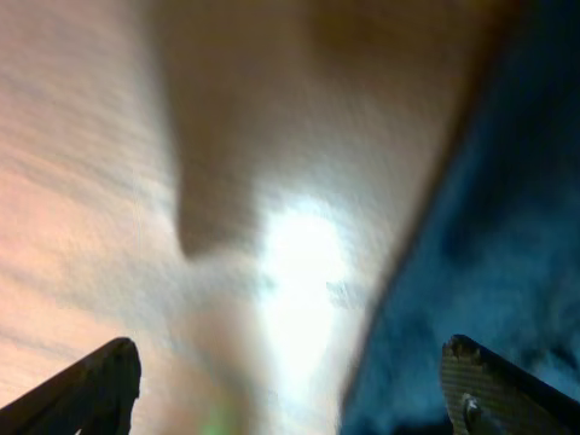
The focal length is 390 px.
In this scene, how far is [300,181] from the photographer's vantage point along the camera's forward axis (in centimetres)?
10.4

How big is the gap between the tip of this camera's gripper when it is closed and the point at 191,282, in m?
0.045

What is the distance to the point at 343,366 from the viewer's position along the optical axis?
0.143 metres

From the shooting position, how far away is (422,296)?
122 mm

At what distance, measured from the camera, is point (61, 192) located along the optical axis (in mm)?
110

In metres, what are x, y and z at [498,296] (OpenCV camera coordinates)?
(0.064, 0.025, 0.120)

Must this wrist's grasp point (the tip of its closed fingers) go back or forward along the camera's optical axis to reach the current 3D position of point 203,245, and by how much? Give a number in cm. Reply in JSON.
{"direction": "forward", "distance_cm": 2.2}

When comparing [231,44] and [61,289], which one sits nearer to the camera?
[231,44]

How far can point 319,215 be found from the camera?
10.9 cm

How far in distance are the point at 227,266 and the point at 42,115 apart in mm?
64

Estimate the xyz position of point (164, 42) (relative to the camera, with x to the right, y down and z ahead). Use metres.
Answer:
(-0.028, -0.039, 0.087)

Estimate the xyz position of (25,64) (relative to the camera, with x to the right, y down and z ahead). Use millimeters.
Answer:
(-62, -36, 92)

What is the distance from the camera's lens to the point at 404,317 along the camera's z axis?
12.7 centimetres

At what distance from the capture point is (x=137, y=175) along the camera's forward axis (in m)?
0.106

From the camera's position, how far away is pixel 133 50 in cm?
8.9

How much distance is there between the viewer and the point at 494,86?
0.088 meters

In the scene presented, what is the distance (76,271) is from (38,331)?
0.038 meters

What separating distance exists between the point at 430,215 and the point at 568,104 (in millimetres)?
40

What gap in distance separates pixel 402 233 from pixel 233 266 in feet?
0.168

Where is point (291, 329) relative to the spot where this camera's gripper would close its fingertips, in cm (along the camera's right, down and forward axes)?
(0.1, 0.4, 3.9)

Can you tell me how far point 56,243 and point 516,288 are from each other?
14.2 cm

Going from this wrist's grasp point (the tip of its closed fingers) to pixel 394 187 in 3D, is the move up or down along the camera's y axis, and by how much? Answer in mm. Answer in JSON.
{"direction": "up", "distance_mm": 42}

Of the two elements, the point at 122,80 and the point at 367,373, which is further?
the point at 367,373

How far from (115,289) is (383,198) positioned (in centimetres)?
9.1

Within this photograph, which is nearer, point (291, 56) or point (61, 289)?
point (291, 56)
